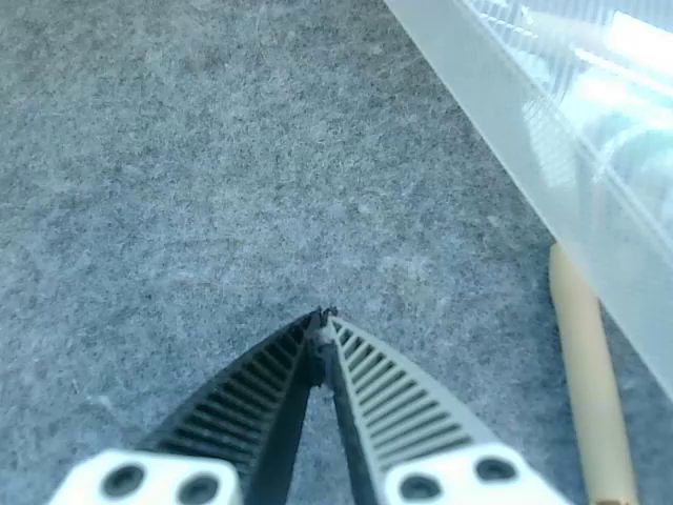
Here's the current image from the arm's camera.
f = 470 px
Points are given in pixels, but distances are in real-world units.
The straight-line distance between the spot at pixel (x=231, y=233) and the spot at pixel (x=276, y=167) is 2.7 cm.
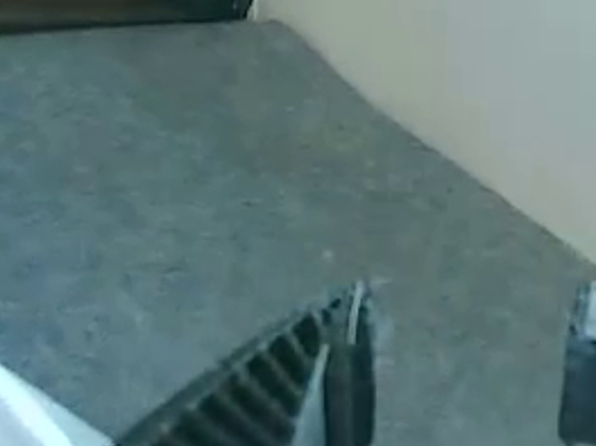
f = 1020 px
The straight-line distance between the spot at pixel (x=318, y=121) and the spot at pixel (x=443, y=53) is 9.1 cm.
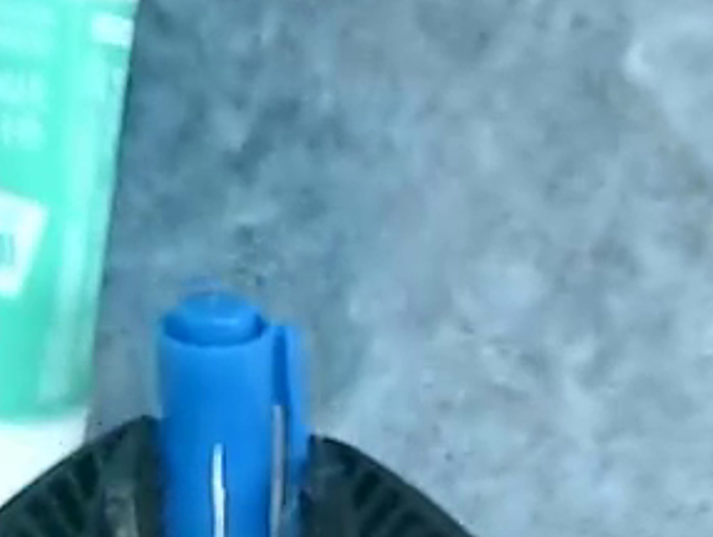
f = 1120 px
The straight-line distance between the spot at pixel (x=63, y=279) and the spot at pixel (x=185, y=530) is 3.0 cm.
